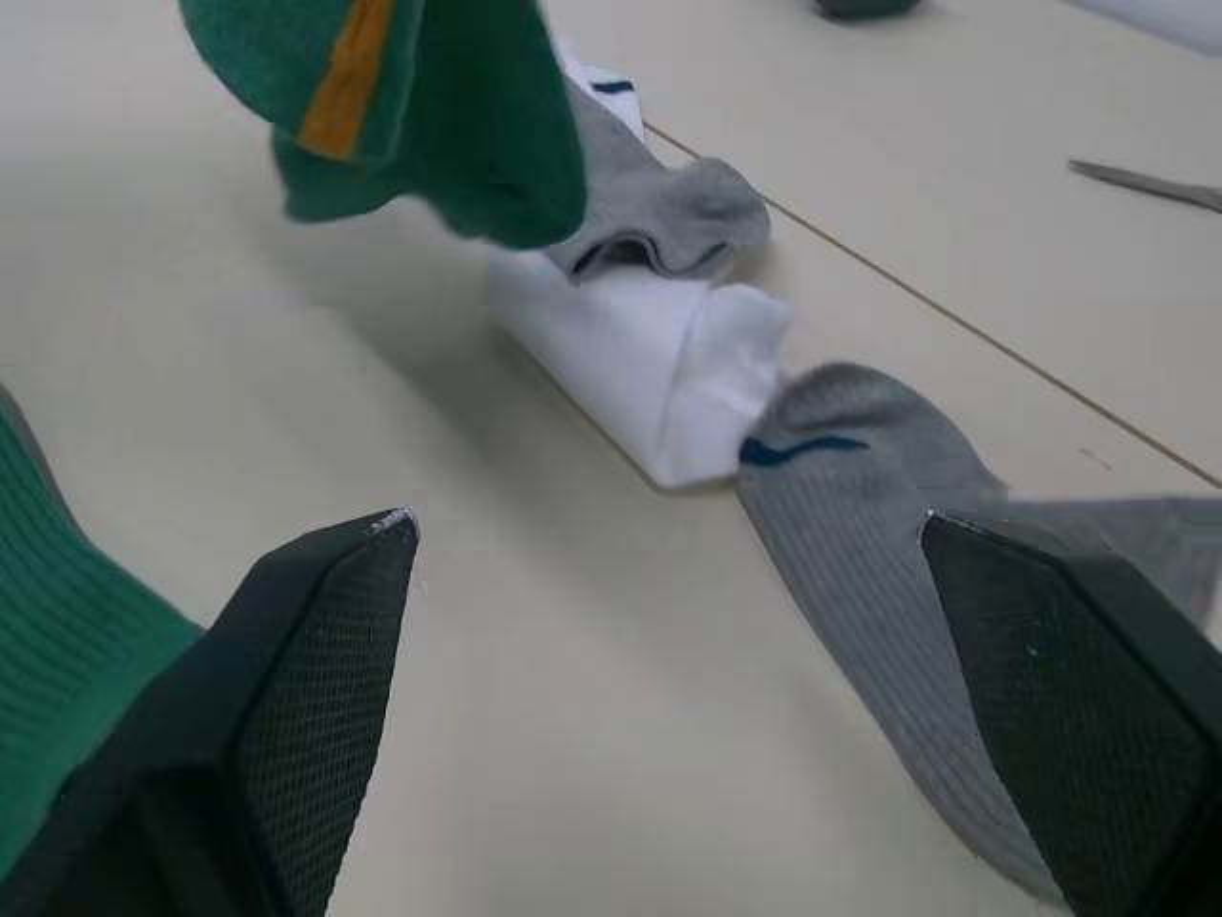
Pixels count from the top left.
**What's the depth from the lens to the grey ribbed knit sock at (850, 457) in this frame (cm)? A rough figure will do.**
about 22cm

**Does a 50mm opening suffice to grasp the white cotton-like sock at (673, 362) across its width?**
no

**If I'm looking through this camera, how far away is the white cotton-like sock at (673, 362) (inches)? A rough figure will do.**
about 9in

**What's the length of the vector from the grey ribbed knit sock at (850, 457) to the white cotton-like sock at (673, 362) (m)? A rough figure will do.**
about 0.06m

